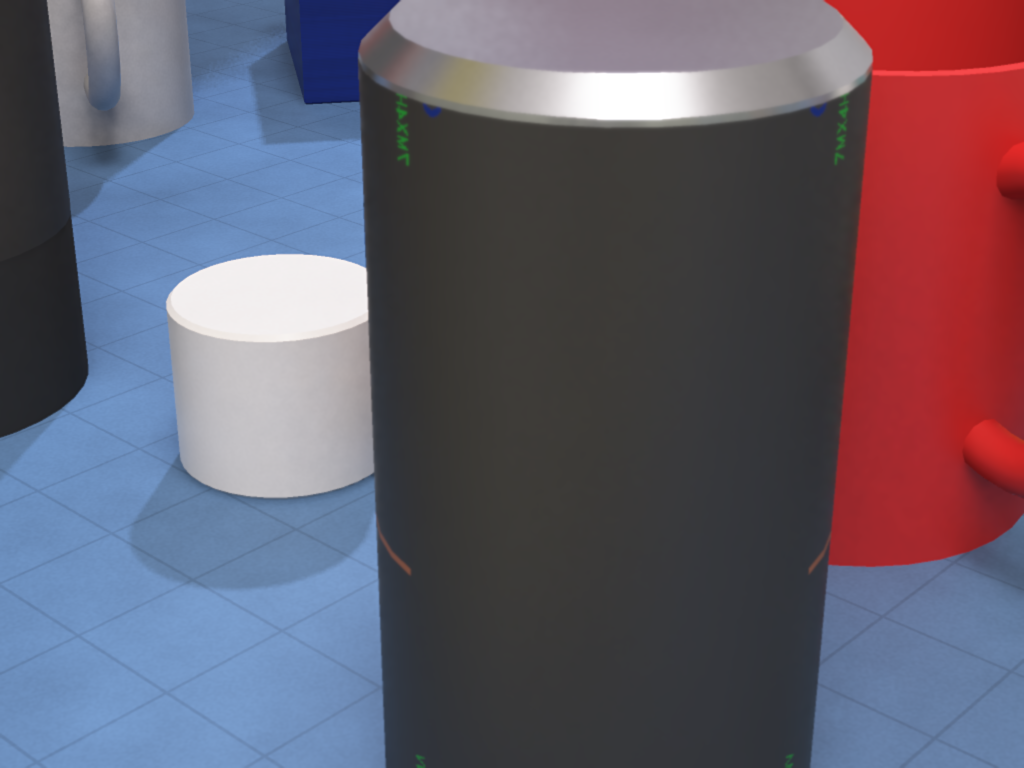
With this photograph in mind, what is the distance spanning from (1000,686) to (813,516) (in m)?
0.085

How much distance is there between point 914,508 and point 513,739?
124mm

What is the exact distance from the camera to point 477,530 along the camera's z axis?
0.738 ft

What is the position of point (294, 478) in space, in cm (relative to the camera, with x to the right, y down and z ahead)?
(-4.4, 1.9, 35.6)

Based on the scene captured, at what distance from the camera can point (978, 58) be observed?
1.178 ft

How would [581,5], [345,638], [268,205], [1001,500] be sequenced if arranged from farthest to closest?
[268,205] > [1001,500] > [345,638] > [581,5]

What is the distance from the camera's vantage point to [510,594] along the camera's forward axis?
0.226m

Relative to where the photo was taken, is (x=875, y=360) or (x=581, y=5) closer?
(x=581, y=5)

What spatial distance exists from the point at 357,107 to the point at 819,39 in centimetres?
41.7

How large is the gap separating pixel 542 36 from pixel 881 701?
0.139 m

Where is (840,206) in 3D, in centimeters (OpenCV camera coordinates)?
(4.1, -2.2, 21.6)

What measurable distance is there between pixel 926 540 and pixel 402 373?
0.147m

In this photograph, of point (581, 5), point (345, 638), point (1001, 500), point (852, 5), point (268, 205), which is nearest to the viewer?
point (581, 5)

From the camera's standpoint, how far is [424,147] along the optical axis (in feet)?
0.682

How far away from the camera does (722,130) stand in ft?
0.652

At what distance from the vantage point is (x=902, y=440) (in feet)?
1.062

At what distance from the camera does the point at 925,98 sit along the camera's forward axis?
0.969ft

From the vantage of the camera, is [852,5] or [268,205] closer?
[852,5]

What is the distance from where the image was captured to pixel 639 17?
223 millimetres

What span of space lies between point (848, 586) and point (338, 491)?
10.6 centimetres

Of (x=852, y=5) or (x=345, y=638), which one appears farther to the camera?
(x=852, y=5)

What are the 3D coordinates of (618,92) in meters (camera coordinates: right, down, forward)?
(0.012, -0.033, 0.197)

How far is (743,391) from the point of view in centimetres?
21.5
